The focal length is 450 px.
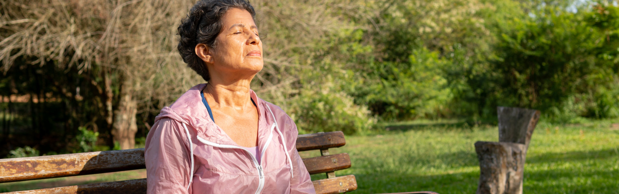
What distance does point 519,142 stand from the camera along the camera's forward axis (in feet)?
14.8

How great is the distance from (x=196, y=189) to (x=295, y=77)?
8.83 meters

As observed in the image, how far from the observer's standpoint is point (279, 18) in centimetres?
866

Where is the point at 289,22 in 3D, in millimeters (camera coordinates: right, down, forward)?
(-389, -1442, 8758)

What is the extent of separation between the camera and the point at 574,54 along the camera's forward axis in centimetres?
1203

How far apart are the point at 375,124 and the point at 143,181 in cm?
1308

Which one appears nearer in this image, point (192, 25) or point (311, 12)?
point (192, 25)

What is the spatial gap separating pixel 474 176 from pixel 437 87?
11116 mm

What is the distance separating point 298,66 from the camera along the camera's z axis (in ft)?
26.5

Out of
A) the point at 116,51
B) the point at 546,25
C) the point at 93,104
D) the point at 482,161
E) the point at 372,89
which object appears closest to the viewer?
the point at 482,161

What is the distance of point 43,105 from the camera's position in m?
13.6

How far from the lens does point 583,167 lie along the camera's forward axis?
6.29m

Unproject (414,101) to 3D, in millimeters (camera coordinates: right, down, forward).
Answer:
(3835, 159, 16562)

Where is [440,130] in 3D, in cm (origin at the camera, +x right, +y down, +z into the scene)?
(351, 90, 1218)

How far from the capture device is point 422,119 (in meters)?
17.3

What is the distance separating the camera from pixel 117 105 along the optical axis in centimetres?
884

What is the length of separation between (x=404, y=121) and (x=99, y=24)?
1219cm

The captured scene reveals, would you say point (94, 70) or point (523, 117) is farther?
point (94, 70)

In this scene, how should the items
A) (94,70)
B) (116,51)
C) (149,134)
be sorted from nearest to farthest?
(149,134), (116,51), (94,70)

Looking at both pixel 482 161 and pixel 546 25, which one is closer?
pixel 482 161

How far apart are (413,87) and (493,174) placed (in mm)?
12701

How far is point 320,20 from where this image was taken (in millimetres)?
9047

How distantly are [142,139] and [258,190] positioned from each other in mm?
10410
